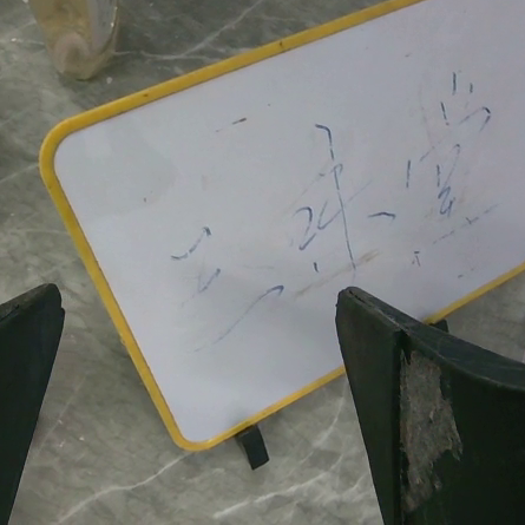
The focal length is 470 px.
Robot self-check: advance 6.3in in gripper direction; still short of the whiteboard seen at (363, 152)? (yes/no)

no

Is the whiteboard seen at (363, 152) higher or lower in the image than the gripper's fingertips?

higher

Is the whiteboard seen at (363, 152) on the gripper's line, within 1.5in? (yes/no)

no

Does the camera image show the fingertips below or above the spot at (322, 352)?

above

